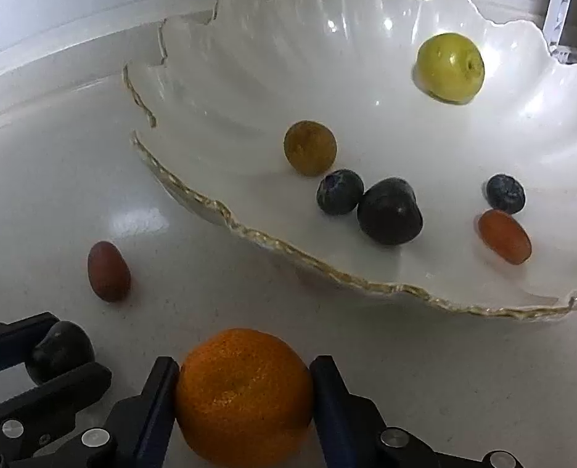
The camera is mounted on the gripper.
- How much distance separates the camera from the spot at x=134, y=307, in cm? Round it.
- 16 cm
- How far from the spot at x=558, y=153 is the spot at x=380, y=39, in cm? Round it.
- 15 cm
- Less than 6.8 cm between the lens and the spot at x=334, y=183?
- no
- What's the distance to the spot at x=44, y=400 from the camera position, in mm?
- 95 mm
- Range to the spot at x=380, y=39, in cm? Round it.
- 26 cm
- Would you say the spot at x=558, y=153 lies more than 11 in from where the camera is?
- no
